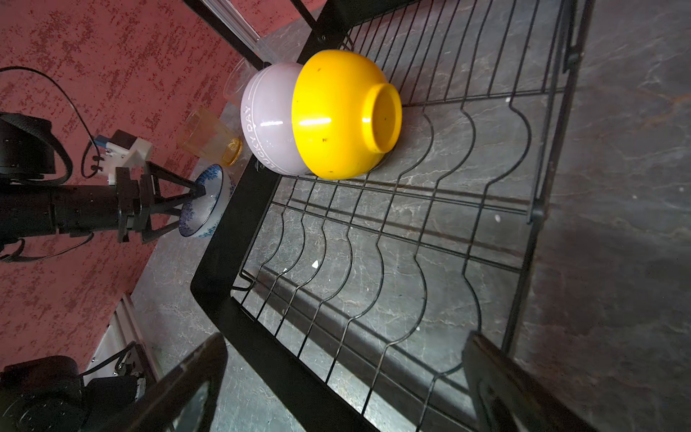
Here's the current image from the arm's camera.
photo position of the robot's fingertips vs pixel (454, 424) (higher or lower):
higher
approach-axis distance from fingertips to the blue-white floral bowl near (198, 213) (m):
0.314
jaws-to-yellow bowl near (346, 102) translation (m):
0.007 right, 0.072 up, 0.138 forward
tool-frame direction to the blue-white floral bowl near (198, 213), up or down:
down
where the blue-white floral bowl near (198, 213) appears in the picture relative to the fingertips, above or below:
above
